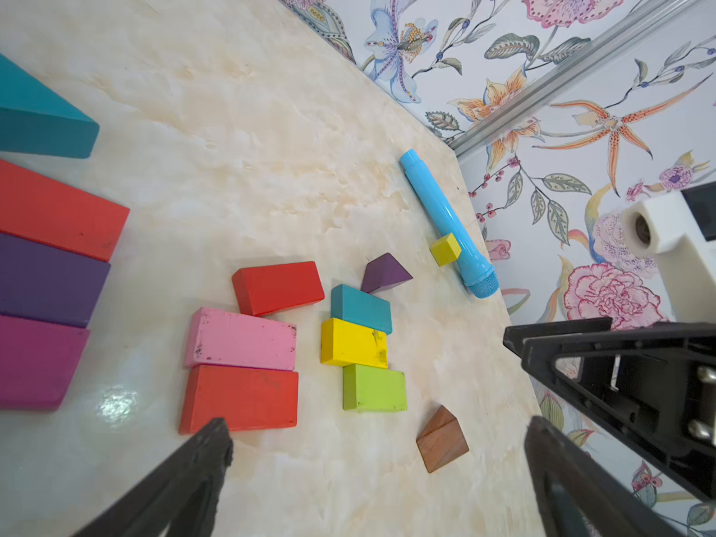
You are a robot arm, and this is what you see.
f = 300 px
Question: What's the along-axis gap between the gripper tips and the adjacent blue tube near <475, 267> in inches?
Answer: 12.9

Question: How far should the hand move laterally to line up with the adjacent blue tube near <475, 267> in inches?
Answer: right: 5.5

Question: Tell me the along-axis distance from the gripper's tips to the rectangle near <231, 339>. [inches]
Answer: 2.9

Question: In gripper-forward terms, how far away is the stray yellow block near <352, 344> from the tips in inches?
Answer: 4.8

Question: How far does the stray yellow block near <352, 344> sit to either side of the jaws in inches?
Answer: left: 0.8

Question: Which way must you shift to be aligned with the rectangle near <231, 339>: left or right?
Answer: left

